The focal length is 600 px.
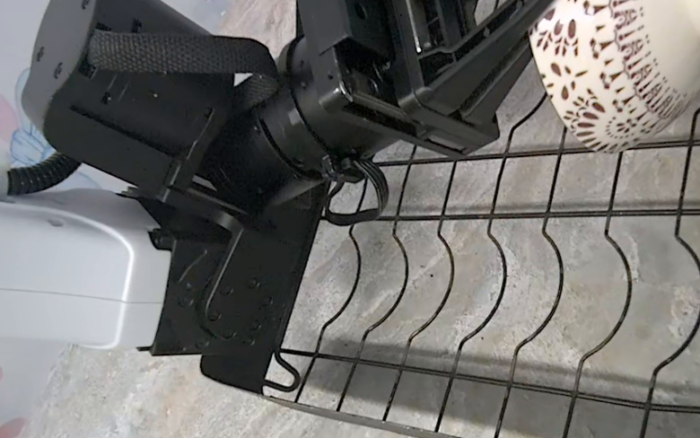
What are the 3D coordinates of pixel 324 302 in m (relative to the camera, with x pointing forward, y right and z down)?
(0.442, -0.015, 0.057)

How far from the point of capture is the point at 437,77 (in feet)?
0.830

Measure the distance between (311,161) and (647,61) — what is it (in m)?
0.155

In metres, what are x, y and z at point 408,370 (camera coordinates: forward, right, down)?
(0.368, 0.037, 0.088)

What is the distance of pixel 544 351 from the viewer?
313mm

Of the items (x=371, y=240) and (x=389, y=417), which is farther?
(x=371, y=240)

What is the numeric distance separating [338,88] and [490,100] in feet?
0.222

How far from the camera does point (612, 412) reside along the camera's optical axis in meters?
0.274

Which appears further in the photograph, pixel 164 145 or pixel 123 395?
pixel 123 395

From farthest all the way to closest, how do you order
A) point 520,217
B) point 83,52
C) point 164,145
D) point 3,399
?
point 3,399 > point 520,217 > point 164,145 > point 83,52

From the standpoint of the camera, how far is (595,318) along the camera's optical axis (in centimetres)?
30.1

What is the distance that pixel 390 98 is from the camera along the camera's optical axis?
264mm

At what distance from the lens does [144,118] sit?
11.24 inches

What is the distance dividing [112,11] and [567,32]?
176 mm

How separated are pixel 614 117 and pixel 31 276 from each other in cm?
24.7

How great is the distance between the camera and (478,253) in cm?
36.9

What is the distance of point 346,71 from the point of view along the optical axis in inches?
9.85

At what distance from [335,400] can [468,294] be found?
113mm

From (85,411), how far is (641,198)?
0.502 meters

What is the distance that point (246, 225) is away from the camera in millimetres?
320

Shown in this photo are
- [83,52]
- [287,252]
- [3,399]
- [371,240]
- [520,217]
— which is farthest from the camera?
[3,399]

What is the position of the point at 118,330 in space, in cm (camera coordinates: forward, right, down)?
(30.5, -10.2, 5.1)

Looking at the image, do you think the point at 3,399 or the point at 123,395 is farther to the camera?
the point at 3,399
